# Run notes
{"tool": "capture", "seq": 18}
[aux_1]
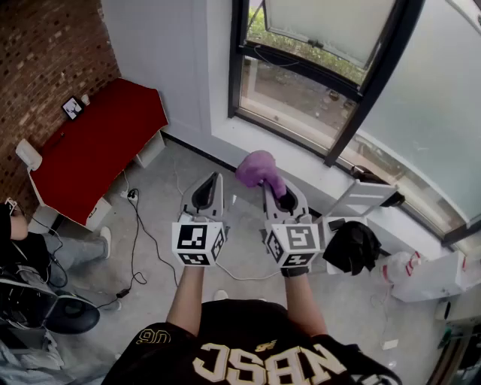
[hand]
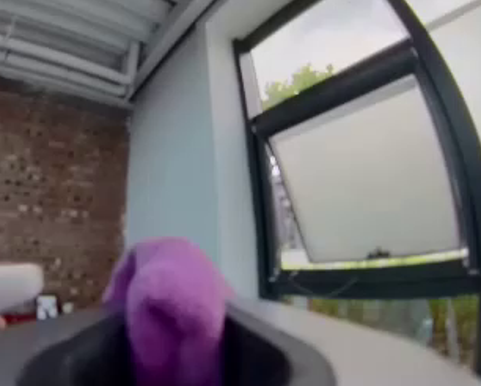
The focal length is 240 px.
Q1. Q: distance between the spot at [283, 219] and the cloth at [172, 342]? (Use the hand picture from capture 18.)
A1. 1.26 m

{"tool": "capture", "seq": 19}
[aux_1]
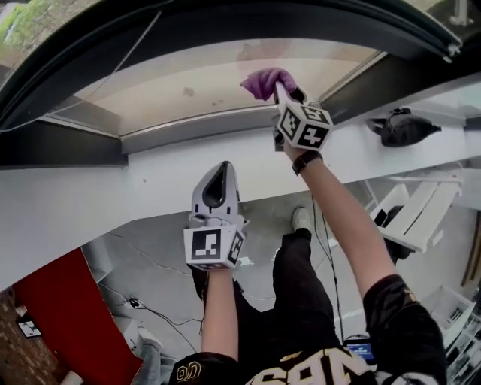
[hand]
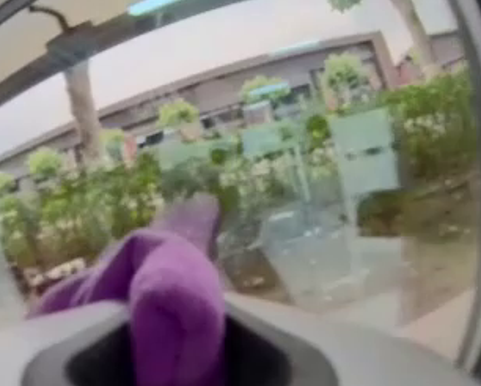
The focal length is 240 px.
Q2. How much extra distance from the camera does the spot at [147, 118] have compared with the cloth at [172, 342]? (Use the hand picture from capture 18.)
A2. 1.60 m

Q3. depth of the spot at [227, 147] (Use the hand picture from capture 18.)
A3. 1.13 m

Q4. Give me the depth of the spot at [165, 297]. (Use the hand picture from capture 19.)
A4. 0.07 m

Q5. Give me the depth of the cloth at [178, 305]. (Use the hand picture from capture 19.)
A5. 0.07 m

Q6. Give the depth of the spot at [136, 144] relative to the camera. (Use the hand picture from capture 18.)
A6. 1.77 m

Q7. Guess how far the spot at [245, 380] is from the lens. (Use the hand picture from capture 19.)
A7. 0.08 m

